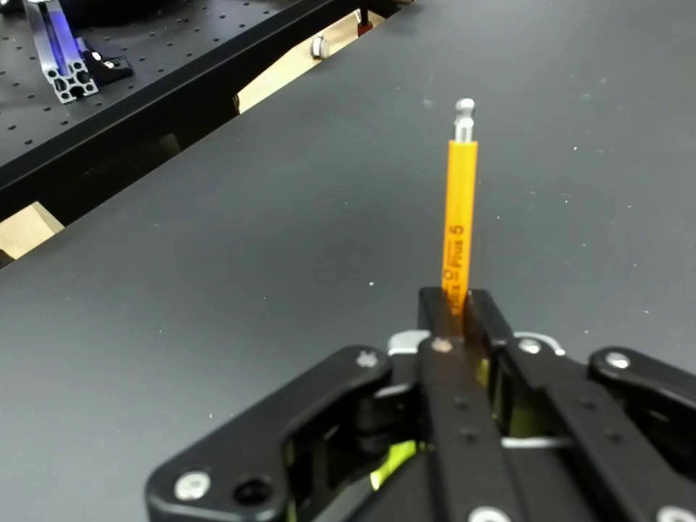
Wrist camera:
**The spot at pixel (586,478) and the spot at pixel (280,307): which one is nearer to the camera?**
the spot at pixel (586,478)

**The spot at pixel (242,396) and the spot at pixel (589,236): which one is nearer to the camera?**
the spot at pixel (242,396)

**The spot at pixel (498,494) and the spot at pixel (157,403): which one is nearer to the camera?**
the spot at pixel (498,494)

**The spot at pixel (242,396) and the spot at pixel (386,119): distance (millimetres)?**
253 mm

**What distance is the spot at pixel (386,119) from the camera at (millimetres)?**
436 mm

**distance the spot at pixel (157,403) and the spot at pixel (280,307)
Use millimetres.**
88 mm

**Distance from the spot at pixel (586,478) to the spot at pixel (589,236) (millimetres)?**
288 mm

